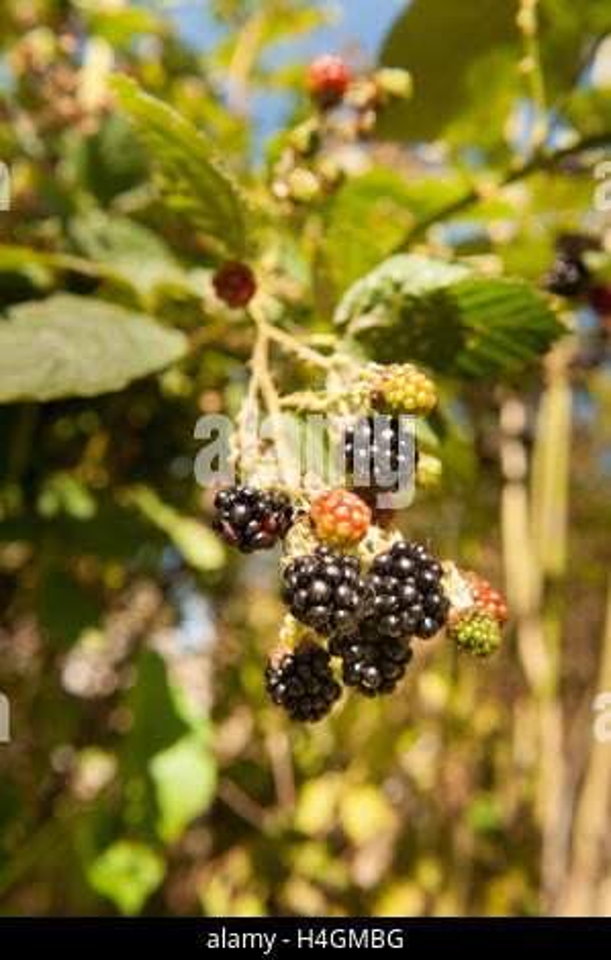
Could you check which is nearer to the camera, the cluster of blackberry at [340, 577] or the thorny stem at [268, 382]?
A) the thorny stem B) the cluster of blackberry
B
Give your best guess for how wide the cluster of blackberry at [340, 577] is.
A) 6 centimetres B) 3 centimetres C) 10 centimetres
A
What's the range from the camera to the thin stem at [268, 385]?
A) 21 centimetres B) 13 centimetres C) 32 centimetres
A
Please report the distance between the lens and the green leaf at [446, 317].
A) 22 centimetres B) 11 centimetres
A
